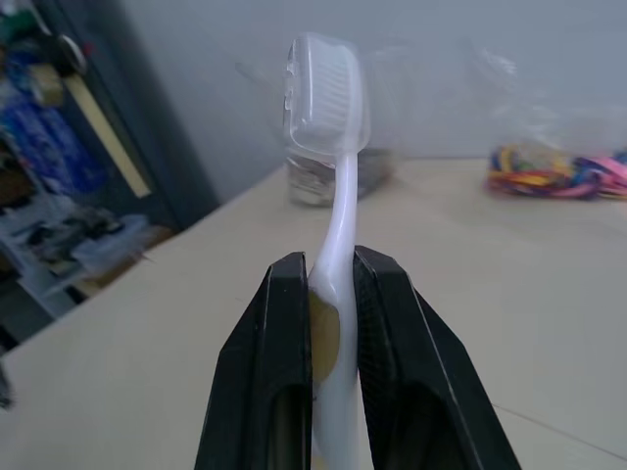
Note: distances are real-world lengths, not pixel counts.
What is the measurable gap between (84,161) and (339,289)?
3.848 ft

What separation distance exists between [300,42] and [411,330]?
11.1 cm

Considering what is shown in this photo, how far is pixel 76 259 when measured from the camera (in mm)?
1028

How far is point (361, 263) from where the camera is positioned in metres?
0.082

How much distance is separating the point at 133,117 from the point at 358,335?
1.027 m

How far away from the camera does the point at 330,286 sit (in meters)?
0.083

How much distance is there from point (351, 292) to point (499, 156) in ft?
1.536

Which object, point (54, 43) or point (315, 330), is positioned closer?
point (315, 330)

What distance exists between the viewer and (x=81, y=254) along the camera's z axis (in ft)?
3.356

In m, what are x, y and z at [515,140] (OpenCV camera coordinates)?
(0.252, -0.114, 0.468)

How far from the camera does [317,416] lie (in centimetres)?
7.5

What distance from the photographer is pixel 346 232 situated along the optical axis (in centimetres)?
9.3

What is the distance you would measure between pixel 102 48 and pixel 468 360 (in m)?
1.050

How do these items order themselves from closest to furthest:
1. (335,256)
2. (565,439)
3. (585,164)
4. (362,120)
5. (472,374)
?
(472,374) → (335,256) → (362,120) → (565,439) → (585,164)

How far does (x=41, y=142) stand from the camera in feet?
3.332

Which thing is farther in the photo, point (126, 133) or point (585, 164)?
point (126, 133)

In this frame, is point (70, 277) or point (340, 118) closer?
point (340, 118)

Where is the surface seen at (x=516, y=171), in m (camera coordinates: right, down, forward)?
(0.247, -0.075, 0.458)

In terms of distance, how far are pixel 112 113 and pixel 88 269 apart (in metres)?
0.398

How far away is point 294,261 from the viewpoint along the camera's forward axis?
82 mm

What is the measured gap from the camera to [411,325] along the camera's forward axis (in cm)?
6.5

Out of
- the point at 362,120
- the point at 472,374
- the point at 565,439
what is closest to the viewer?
the point at 472,374

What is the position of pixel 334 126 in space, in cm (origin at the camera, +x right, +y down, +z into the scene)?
(0.8, -3.2, 11.5)
